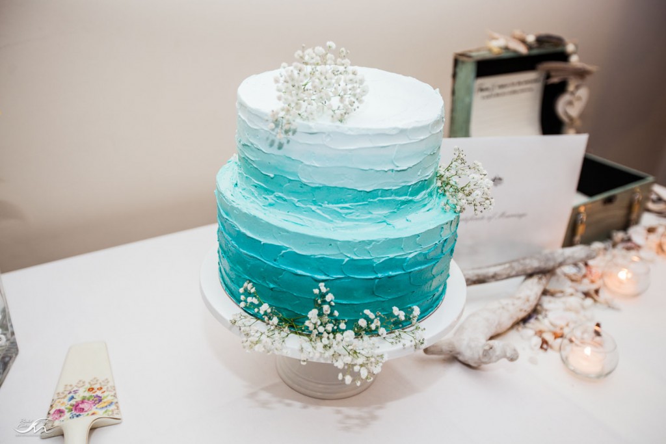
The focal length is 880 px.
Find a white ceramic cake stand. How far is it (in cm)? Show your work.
Pixel: (326, 370)
Edge pixels: (209, 309), (442, 337)
Apparent span = √((442 - 209)² + (337 - 309)²) = 235 px
Physical span ≈ 26.1 cm
Distance = focal length × physical span / apparent span = 880 × 26.1 / 235 = 97.7 cm
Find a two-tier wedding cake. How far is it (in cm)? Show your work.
Pixel: (337, 203)
Edge pixels: (218, 239), (436, 171)
Apparent span = √((436 - 218)² + (239 - 171)²) = 228 px
Physical span ≈ 22.6 cm
Distance = focal length × physical span / apparent span = 880 × 22.6 / 228 = 87.2 cm
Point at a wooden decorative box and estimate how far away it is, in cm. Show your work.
Pixel: (501, 66)
Edge pixels: (452, 89), (564, 82)
Apparent span = √((564 - 452)² + (89 - 82)²) = 112 px
Physical span ≈ 16.8 cm
Distance = focal length × physical span / apparent span = 880 × 16.8 / 112 = 132.0 cm
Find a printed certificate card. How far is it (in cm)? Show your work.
Pixel: (519, 195)
Edge pixels: (471, 268), (556, 136)
Apparent span = √((556 - 471)² + (268 - 136)²) = 157 px
Physical span ≈ 20.9 cm
Distance = focal length × physical span / apparent span = 880 × 20.9 / 157 = 117.1 cm
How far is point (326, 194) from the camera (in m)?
0.86
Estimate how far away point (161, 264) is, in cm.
118.0
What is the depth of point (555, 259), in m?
1.19
